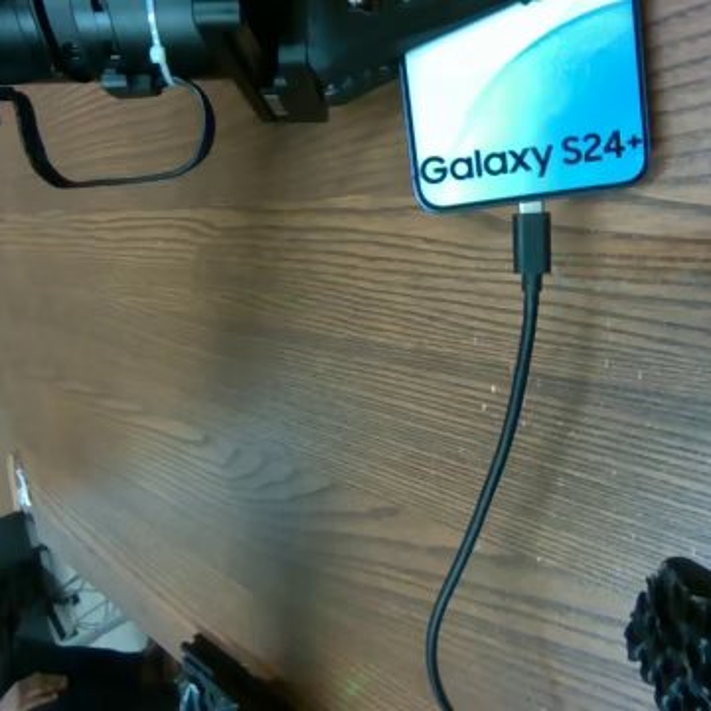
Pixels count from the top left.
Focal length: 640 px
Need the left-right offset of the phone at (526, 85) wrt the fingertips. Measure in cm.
Just about 5.8 centimeters to the right.
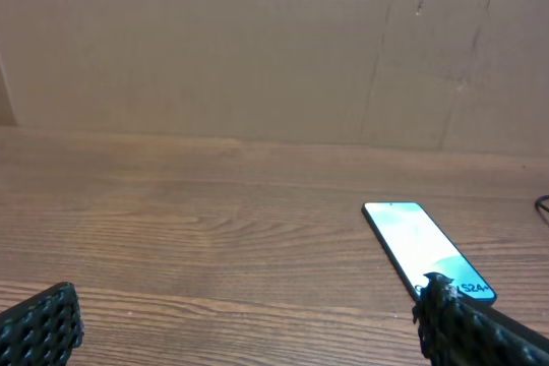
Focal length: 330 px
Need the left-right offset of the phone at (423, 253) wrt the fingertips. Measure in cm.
Just about 19.2 centimeters to the right.
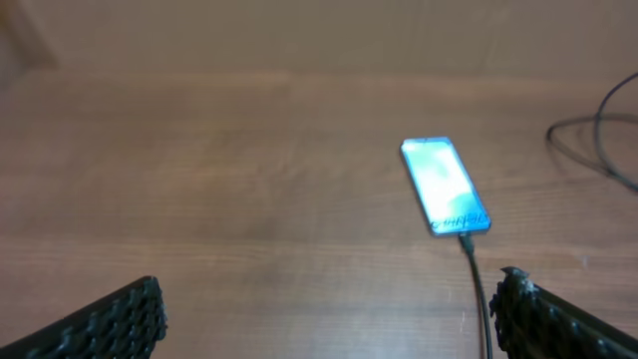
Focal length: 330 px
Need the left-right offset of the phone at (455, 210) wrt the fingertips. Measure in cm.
Just about 16.8 centimeters to the right.
